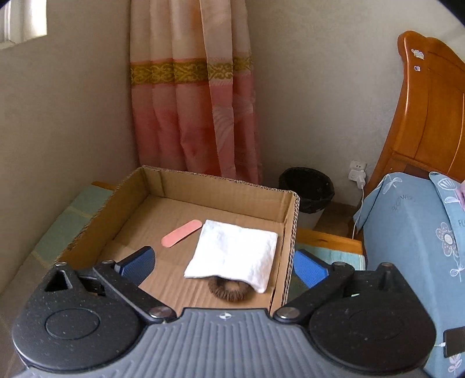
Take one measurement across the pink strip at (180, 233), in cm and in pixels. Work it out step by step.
Physical size ≈ 6.8 cm
Edge pixels: (161, 245), (200, 221)
Apparent size = √((200 - 161)² + (245 - 221)²) = 46 px
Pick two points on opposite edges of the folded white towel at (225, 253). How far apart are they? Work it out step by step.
Physical size ≈ 10.3 cm
Edge pixels: (196, 248), (272, 263)
Apparent size = √((272 - 196)² + (263 - 248)²) = 77 px
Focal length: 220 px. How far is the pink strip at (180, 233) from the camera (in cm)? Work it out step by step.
Depth = focal length × physical size / apparent size = 220 × 6.8 / 46 = 32.5 cm
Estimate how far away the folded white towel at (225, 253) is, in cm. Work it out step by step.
Depth = focal length × physical size / apparent size = 220 × 10.3 / 77 = 29.4 cm
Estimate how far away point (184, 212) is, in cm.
34.2
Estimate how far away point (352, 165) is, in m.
0.918
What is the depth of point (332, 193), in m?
0.856
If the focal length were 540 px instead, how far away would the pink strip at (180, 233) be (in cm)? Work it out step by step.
Depth = focal length × physical size / apparent size = 540 × 6.8 / 46 = 79.8 cm
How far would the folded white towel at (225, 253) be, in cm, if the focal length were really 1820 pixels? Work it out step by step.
Depth = focal length × physical size / apparent size = 1820 × 10.3 / 77 = 243.5 cm
